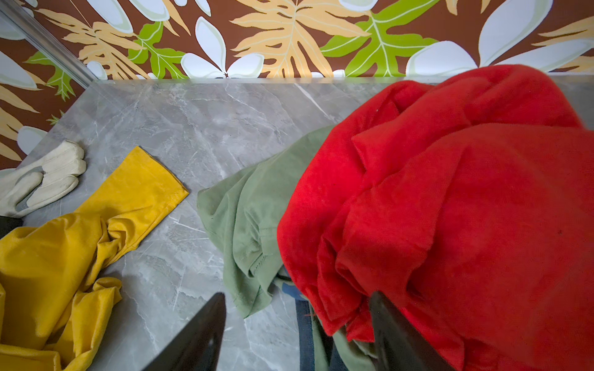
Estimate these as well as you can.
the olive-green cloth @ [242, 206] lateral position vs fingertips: 5.4 cm to the left
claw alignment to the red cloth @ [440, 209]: 7.3 cm to the right, then 3.0 cm up
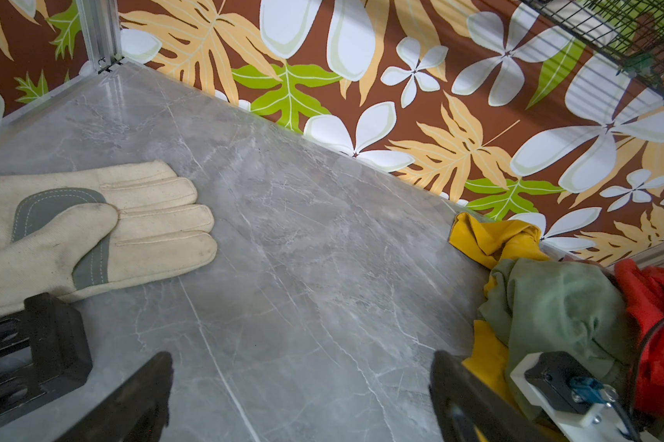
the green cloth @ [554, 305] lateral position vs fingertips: 29.5 cm to the right
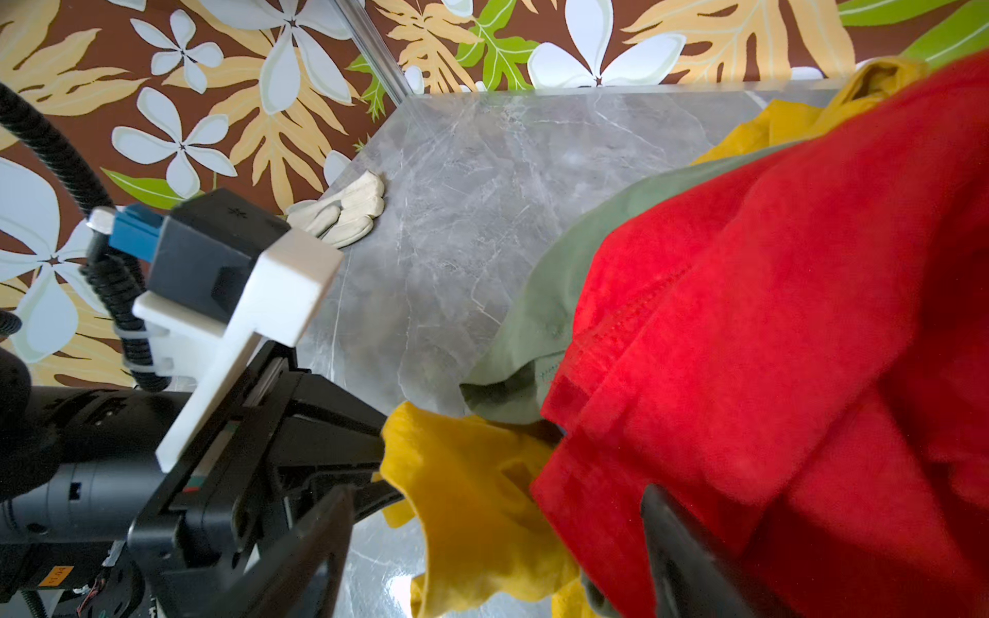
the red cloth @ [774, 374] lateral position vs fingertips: 6.8 cm to the right
